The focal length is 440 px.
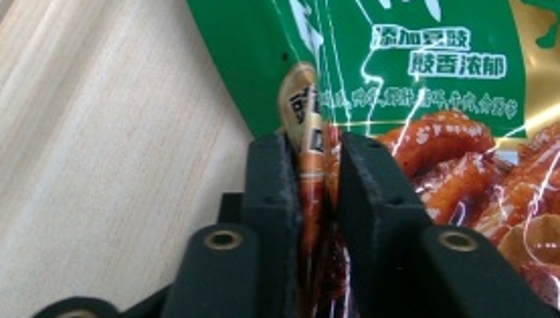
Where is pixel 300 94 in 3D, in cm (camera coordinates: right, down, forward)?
(0.4, -1.4, 9.4)

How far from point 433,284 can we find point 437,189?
35mm

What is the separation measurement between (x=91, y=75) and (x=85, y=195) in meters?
0.035

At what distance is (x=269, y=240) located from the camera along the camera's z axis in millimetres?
74

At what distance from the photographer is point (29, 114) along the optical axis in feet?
0.385

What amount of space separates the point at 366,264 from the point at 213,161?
55mm

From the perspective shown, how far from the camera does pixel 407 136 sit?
97 millimetres

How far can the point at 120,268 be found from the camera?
105mm

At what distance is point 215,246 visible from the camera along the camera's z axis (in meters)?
0.068

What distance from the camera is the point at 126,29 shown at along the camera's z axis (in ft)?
0.426

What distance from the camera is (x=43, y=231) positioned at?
0.107 metres

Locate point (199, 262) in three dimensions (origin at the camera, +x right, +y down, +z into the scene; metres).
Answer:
(-0.012, 0.015, 0.064)

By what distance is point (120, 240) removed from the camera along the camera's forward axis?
4.24 inches

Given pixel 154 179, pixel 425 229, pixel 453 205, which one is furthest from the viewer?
pixel 154 179

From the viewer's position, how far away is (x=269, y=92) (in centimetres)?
10.1

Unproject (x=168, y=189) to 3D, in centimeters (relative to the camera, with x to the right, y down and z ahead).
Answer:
(-2.9, 0.8, 11.3)

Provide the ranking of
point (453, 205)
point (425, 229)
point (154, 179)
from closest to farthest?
point (425, 229)
point (453, 205)
point (154, 179)

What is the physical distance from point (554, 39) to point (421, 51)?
0.052 meters

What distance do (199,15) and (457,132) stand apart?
2.73 inches

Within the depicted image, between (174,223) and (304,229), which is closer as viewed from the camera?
(304,229)

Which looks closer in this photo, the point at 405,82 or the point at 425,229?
the point at 425,229
